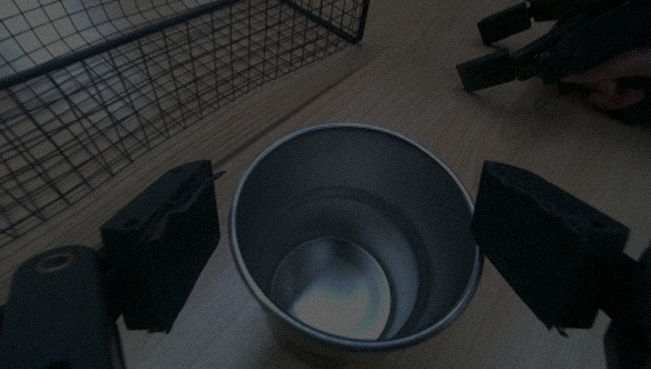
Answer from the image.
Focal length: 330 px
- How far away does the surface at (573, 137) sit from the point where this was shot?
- about 256 millimetres
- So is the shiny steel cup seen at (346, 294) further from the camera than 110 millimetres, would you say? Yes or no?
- yes
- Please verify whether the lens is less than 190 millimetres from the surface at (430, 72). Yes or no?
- no
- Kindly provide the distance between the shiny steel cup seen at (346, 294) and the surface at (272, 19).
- about 265 millimetres
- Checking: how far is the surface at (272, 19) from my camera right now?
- about 313 millimetres
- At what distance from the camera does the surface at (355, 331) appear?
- about 155 millimetres
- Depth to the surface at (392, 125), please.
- about 248 millimetres
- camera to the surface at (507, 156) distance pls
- about 240 millimetres
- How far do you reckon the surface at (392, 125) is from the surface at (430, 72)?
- about 80 millimetres
